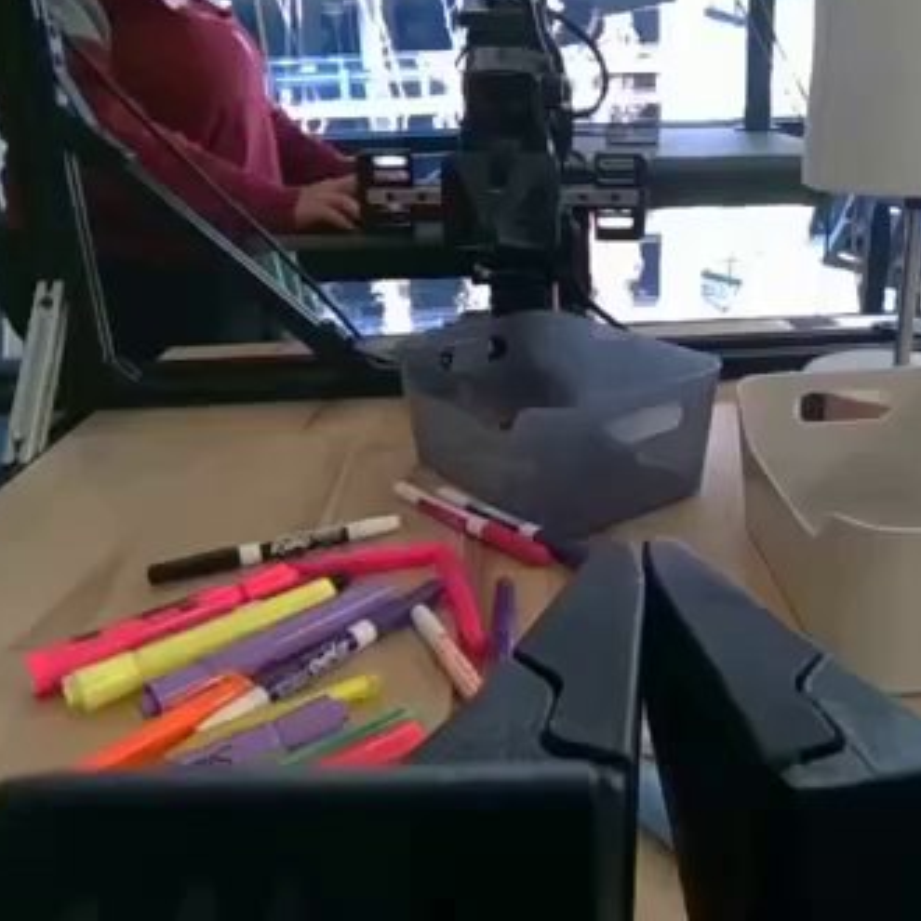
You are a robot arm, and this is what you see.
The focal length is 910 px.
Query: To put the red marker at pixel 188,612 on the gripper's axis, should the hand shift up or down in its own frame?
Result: Down
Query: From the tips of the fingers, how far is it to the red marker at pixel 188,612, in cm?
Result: 37.0 centimetres
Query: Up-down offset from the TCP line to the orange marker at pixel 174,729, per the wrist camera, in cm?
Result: 18.1 centimetres down
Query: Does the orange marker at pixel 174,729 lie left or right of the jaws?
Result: Left
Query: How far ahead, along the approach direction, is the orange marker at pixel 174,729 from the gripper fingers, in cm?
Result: 19.1 centimetres
